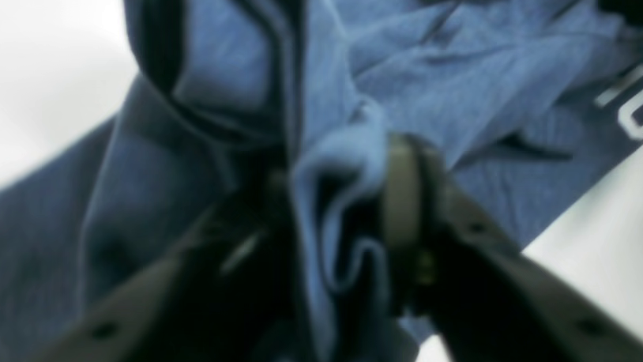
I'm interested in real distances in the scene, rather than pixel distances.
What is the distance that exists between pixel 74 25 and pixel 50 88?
0.030 metres

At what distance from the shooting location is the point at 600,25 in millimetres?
196

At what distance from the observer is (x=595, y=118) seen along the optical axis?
0.203 metres

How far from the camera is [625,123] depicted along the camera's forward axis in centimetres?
20.3

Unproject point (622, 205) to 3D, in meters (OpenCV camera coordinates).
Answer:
(0.156, 0.012, 0.210)

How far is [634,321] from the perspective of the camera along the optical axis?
0.661 feet

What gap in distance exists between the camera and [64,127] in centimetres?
18.7

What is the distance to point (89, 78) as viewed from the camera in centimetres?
19.0

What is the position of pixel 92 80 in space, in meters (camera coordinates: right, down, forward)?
(-0.097, -0.043, 0.190)

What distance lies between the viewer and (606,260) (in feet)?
0.674

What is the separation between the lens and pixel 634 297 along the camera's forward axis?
203 mm

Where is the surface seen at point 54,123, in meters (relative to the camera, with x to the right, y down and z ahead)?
(-0.111, -0.024, 0.187)

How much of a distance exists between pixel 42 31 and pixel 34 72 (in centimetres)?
1.9

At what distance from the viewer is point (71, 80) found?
0.190 metres
